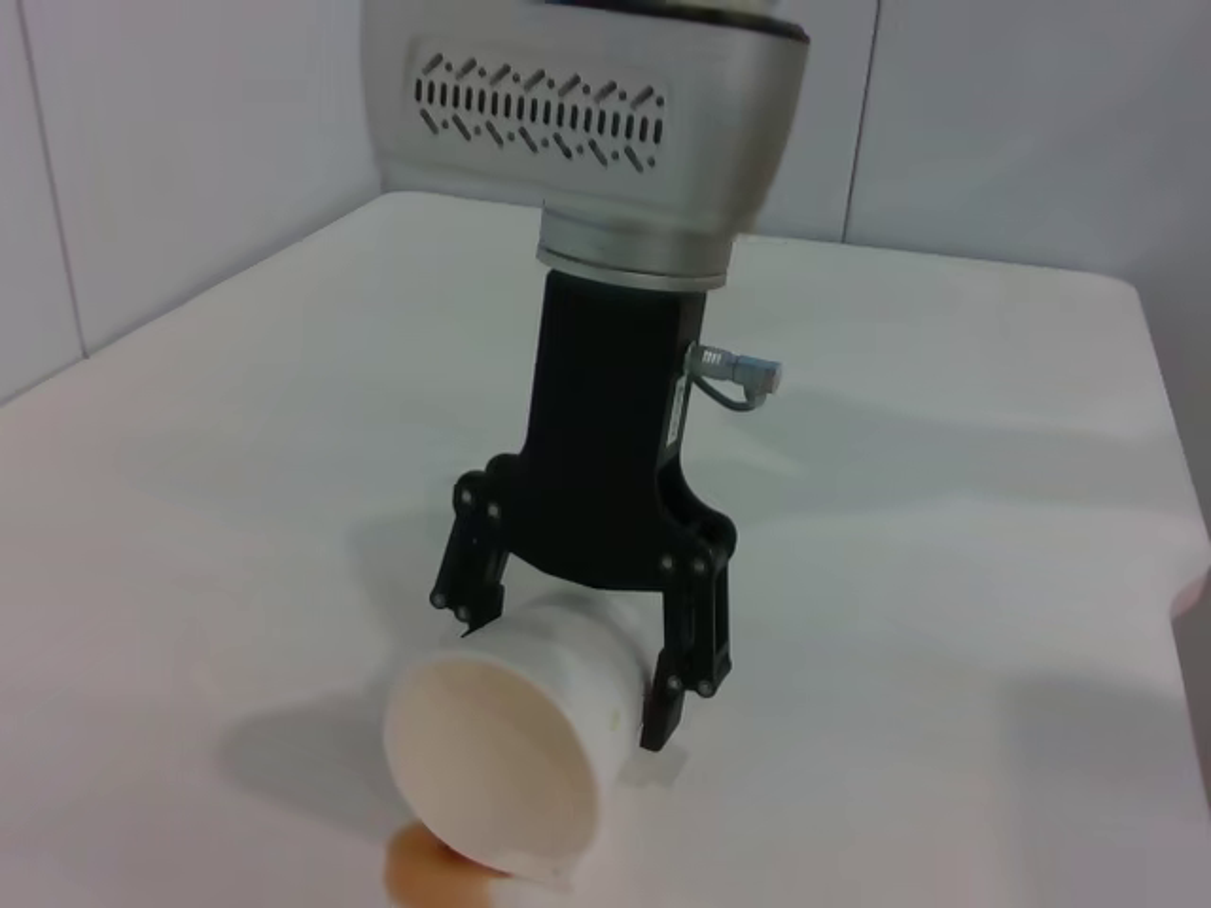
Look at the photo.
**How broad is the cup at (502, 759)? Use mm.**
65mm

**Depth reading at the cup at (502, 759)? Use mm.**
316mm

